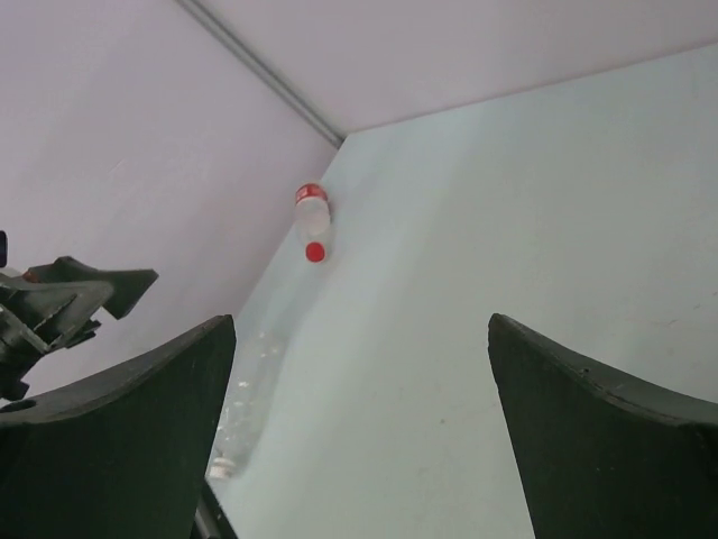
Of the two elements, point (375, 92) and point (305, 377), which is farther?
point (375, 92)

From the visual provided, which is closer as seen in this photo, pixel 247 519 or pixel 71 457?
pixel 71 457

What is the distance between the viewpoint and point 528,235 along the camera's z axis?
1.562 ft

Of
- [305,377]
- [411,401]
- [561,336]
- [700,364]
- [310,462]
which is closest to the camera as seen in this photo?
[700,364]

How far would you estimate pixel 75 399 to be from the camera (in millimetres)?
78

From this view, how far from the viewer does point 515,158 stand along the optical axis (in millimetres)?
555

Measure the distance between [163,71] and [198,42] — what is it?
0.302 feet

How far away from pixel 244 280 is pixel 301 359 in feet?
1.157

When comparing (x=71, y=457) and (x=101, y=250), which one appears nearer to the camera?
(x=71, y=457)

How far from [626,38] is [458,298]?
0.338 metres

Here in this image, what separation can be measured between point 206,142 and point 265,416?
54.9 centimetres

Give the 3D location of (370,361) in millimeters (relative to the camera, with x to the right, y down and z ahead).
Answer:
(9, 110, 547)

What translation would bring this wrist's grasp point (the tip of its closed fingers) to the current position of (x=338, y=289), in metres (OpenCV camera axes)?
(-0.039, 0.009, 0.537)

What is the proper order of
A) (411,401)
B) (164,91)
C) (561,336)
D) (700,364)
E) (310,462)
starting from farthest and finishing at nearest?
(164,91) → (310,462) → (411,401) → (561,336) → (700,364)

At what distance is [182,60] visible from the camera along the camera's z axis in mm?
828

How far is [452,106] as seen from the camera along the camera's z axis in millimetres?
715

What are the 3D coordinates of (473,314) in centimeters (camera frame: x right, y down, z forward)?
(11.8, 4.6, 47.2)

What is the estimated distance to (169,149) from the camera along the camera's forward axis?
836mm

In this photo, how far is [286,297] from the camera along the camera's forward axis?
792 millimetres

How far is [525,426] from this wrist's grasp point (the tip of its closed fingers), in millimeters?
61

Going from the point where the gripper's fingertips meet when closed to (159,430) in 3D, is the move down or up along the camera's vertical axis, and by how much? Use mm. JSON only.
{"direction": "down", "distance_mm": 18}

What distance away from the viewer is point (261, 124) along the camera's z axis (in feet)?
3.044

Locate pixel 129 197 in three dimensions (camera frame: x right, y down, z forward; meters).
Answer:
(-0.435, -0.139, 0.808)

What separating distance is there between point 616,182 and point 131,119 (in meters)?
0.789

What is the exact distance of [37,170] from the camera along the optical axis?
28.66 inches

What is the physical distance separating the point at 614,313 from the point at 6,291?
1.811 feet

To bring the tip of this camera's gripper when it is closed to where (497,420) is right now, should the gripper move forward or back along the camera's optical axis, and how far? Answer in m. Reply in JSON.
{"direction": "forward", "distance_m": 0.239}
